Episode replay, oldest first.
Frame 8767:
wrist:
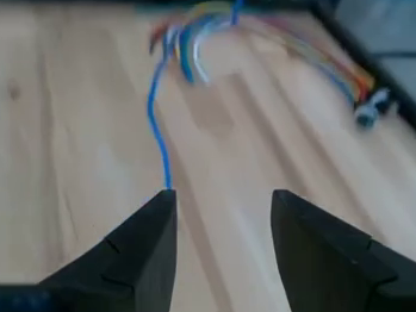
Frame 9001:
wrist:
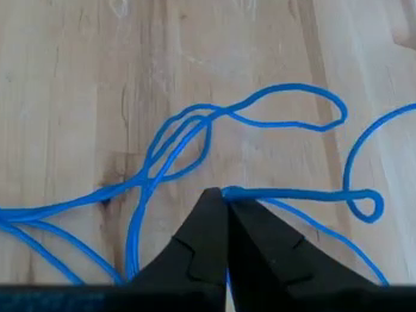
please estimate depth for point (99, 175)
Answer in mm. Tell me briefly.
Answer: About 163 millimeters from the camera.
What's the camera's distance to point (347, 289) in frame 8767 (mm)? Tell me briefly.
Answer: Close to 66 millimeters.
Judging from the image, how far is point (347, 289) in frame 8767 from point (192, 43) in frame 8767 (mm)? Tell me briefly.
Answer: approx 423 millimeters
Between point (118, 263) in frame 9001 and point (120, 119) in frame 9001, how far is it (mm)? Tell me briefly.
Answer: About 65 millimeters.
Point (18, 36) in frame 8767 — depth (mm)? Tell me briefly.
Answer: 390 millimeters, roughly.
